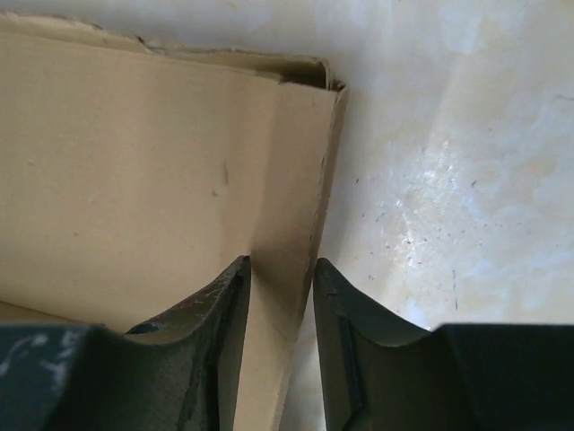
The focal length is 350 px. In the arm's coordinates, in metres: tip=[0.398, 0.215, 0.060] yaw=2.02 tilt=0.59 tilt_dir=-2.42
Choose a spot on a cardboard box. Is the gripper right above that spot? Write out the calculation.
Cardboard box: at (158, 161)
Where the gripper would land: (286, 248)
Error right in the picture ≈ -0.071 m
Error up in the picture ≈ 0.037 m
Picture right, in the arm's axes = (cos(yaw), sin(yaw)) = (cos(2.02), sin(2.02)) = (-0.434, 0.901)
Picture up, in the arm's axes = (-sin(yaw), cos(yaw)) = (-0.901, -0.434)
Move = error right · picture right + error up · picture up = -0.071 · (-0.434, 0.901) + 0.037 · (-0.901, -0.434) = (-0.003, -0.080) m
New position = tip + move = (0.398, 0.215) + (-0.003, -0.080) = (0.395, 0.135) m
Length of the move = √((-0.003)² + (-0.080)²) = 0.080 m
Lined up (within 0.02 m)? 0.080 ≥ 0.02, so no
